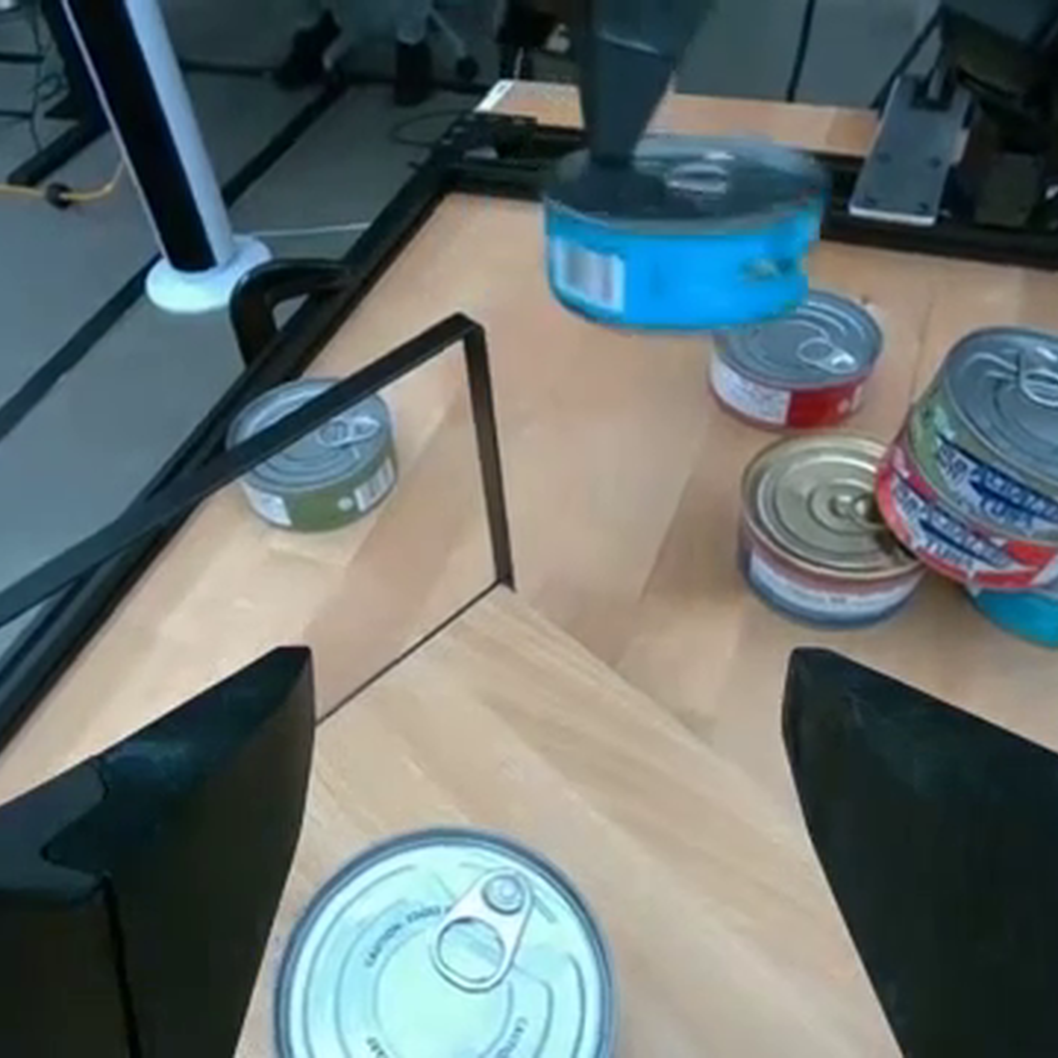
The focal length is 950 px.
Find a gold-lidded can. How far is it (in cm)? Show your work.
Pixel: (833, 571)
Edges: (791, 442), (850, 627)
Apparent size = √((850 - 791)² + (627 - 442)²) = 194 px
True size ≈ 8.6 cm
Distance = focal length · true size / apparent size = 950 · 8.6 / 194 = 42.1 cm
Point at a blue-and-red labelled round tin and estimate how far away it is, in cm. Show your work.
Pixel: (683, 230)
Edges: (548, 233), (818, 233)
Apparent size = 818 - 548 = 270 px
True size ≈ 7.8 cm
Distance = focal length · true size / apparent size = 950 · 7.8 / 270 = 27.4 cm
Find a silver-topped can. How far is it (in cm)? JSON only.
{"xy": [321, 483], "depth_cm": 47.2}
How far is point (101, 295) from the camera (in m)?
2.39
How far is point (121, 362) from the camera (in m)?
2.19
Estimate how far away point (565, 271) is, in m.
0.30
